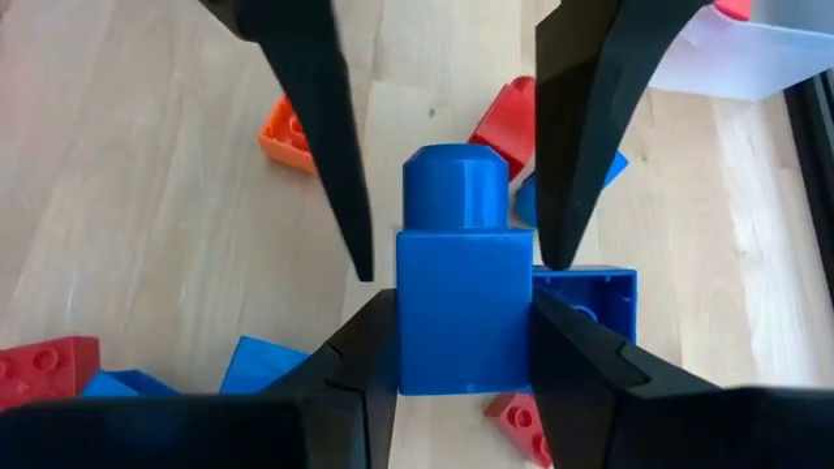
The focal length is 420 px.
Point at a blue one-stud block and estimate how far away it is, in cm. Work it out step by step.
Pixel: (464, 258)
Opposite edges: (464, 145), (464, 392)
Apparent span = 392 - 145 = 247 px
Physical span ≈ 5.7 cm
Distance = focal length * physical span / apparent span = 420 * 5.7 / 247 = 9.7 cm
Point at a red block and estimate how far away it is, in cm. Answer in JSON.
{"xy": [504, 130], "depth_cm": 21.7}
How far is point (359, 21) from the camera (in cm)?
25.7
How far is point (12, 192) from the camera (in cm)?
19.1
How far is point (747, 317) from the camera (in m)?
0.248
